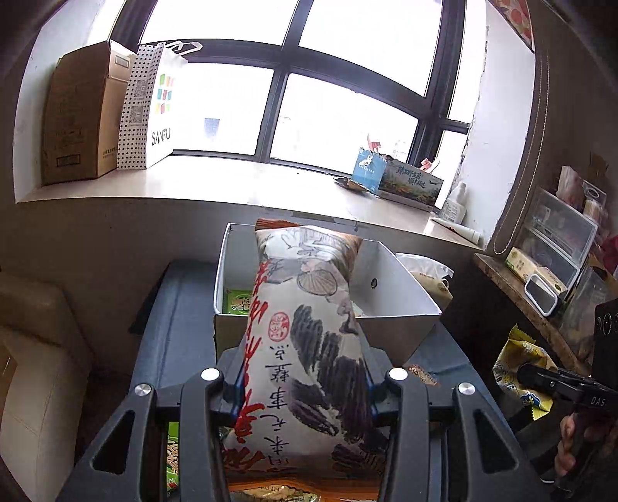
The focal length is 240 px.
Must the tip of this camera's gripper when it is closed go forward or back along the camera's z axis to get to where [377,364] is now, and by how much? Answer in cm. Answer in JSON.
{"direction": "back", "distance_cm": 4.6}

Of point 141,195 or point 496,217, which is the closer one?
point 141,195

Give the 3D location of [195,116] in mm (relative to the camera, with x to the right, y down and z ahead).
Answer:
(-441, -612, 743)

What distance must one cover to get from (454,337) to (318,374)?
44.48 inches

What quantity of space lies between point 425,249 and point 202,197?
0.560 m

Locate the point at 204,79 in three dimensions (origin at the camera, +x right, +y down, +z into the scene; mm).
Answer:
(-398, -745, 656)

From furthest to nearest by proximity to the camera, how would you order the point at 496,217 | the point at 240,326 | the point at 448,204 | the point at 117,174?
1. the point at 448,204
2. the point at 496,217
3. the point at 117,174
4. the point at 240,326

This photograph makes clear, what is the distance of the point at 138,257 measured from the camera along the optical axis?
422mm

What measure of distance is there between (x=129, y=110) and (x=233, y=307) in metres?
0.642

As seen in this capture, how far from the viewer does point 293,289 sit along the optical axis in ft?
0.313

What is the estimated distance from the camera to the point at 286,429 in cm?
6.2

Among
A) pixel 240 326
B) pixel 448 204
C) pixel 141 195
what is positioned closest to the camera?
pixel 240 326

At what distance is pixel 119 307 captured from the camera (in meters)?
0.473

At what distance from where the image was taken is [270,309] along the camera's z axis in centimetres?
9.1

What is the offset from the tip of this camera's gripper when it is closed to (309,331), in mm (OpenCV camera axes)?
(2, -12, -47)

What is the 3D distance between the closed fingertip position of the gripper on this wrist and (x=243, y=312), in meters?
0.244

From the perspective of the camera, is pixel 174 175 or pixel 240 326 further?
pixel 174 175

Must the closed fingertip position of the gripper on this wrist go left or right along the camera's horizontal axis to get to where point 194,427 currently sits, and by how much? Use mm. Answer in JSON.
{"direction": "left", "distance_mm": 30}

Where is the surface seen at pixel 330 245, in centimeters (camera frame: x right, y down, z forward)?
(1.3, -1.2, 12.3)

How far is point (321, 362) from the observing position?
77 mm

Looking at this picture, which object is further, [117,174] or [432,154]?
[432,154]

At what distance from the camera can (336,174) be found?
98.3 centimetres

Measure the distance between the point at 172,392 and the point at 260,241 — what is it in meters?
0.087

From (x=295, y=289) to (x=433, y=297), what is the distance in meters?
0.435

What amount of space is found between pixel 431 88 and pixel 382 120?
0.336m

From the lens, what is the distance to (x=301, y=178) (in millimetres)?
760

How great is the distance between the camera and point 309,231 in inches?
5.17
